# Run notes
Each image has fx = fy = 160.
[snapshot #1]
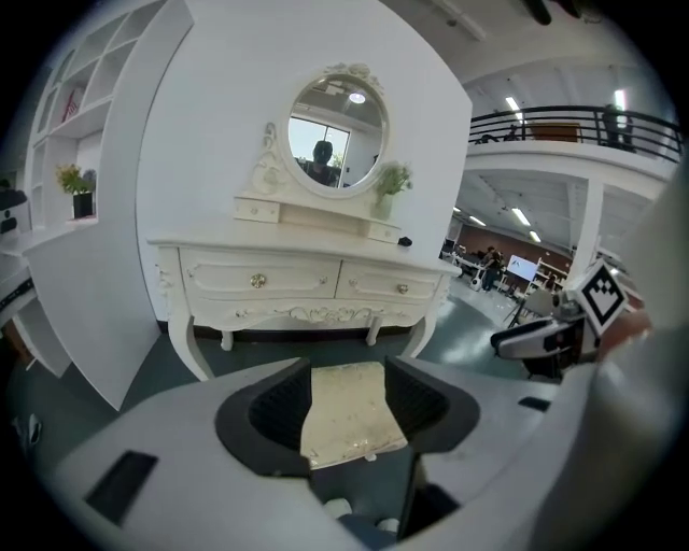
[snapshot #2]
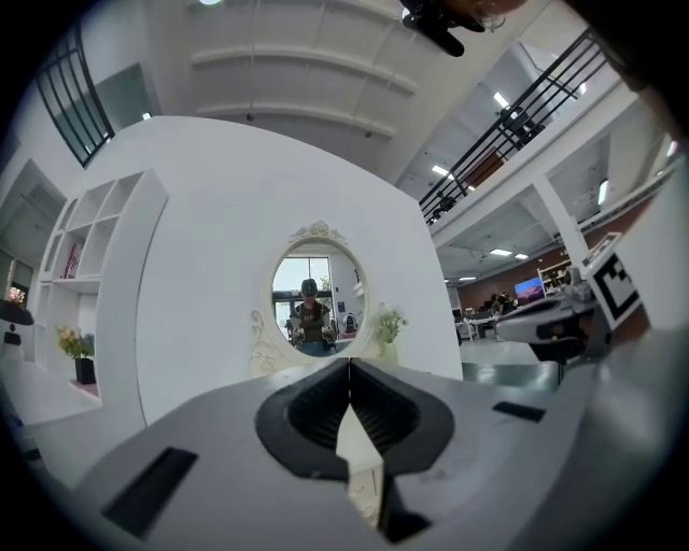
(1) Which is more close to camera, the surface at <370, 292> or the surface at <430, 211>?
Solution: the surface at <370, 292>
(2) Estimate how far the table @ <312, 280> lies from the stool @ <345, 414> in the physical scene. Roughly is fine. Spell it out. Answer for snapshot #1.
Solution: thirty-four centimetres
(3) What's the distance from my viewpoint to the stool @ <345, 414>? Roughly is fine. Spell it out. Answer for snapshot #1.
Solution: thirty-one centimetres
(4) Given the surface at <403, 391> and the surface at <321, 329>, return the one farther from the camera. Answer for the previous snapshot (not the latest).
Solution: the surface at <321, 329>
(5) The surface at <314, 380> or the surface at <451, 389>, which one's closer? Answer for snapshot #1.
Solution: the surface at <451, 389>
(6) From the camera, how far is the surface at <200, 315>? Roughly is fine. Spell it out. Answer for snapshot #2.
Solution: fifty-three centimetres
